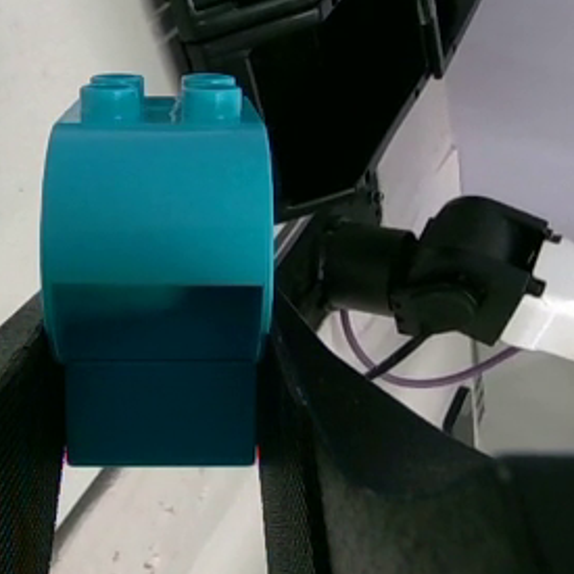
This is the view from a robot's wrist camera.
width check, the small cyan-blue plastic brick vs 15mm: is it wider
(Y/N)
Y
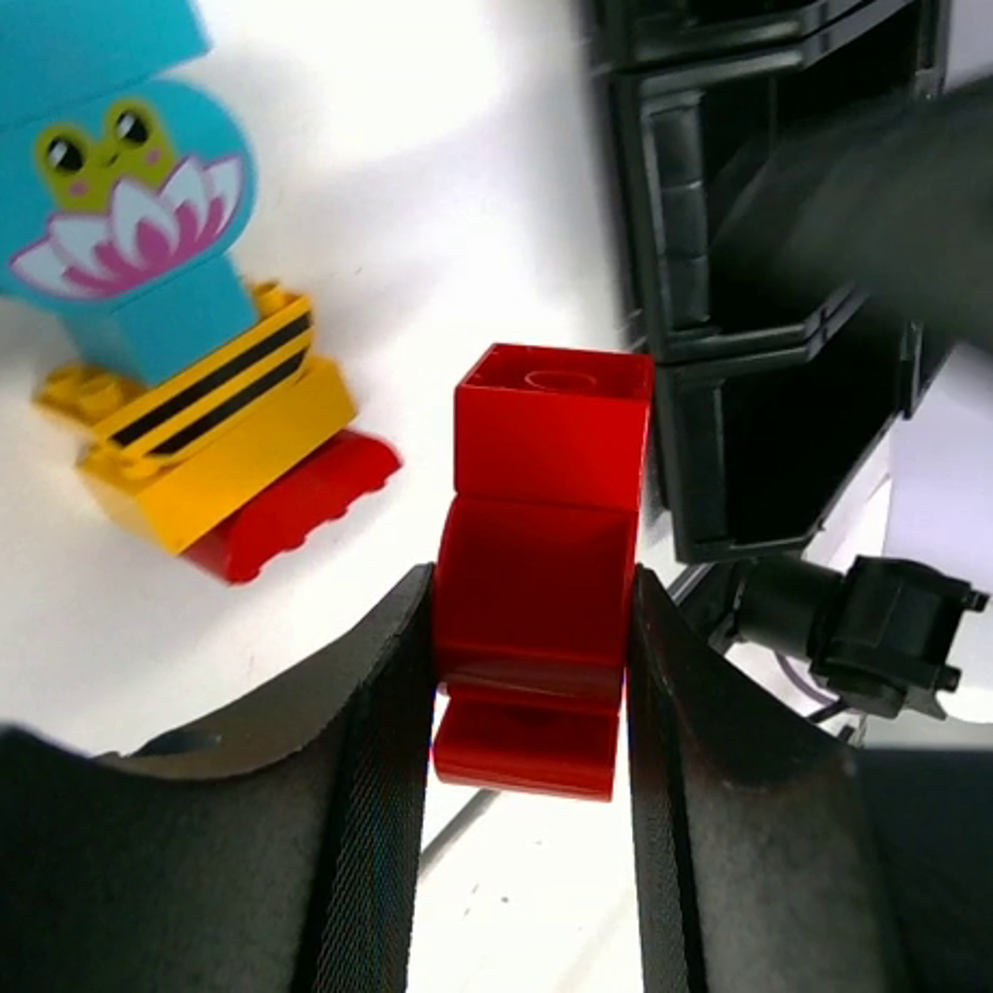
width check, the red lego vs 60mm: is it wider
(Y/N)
N
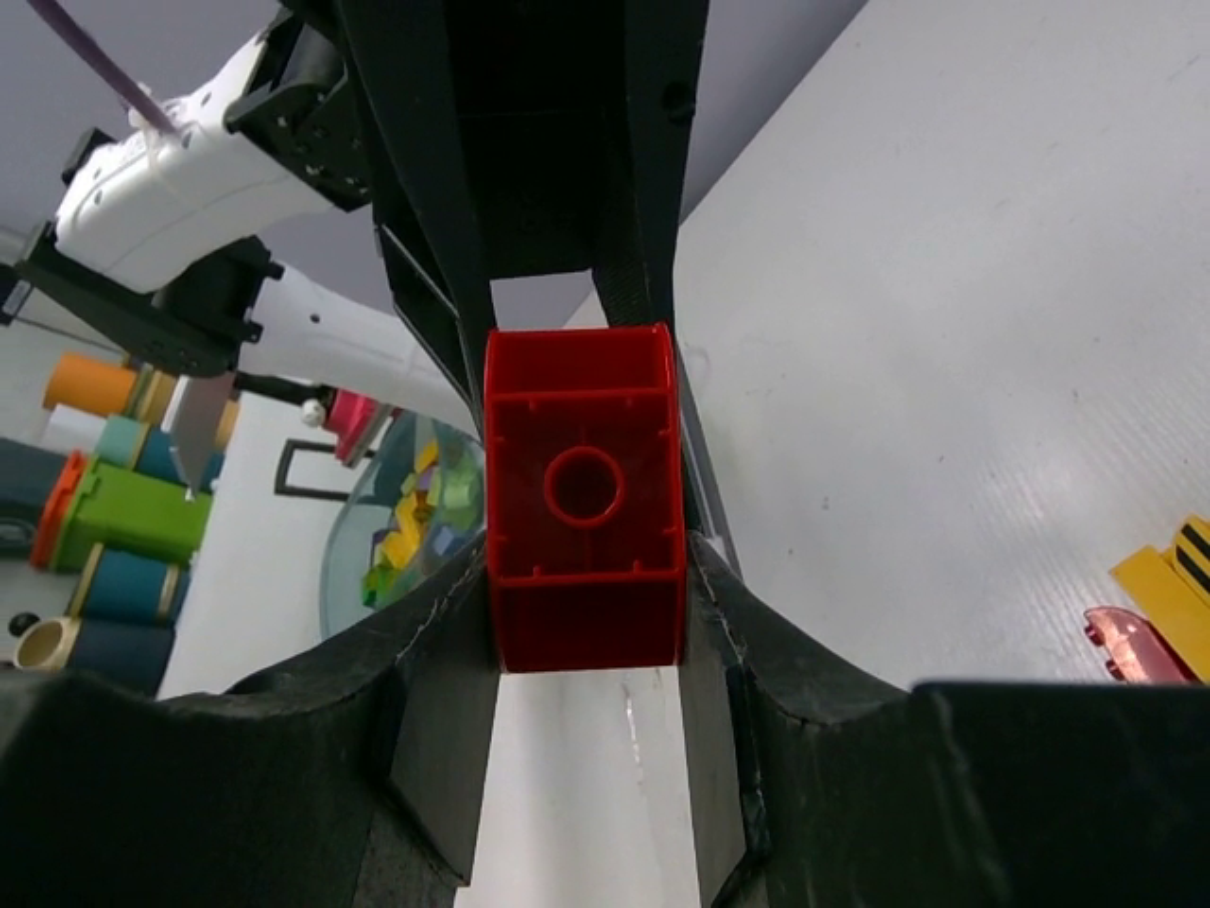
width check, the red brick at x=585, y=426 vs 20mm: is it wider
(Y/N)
Y
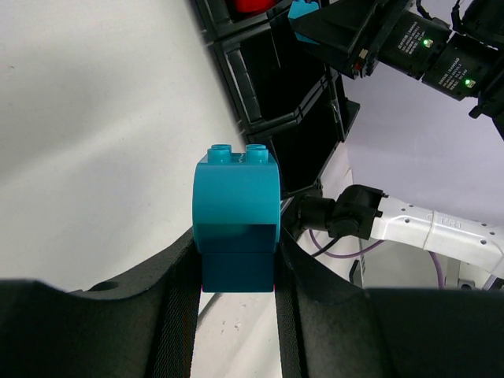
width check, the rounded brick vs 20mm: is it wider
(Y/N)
Y
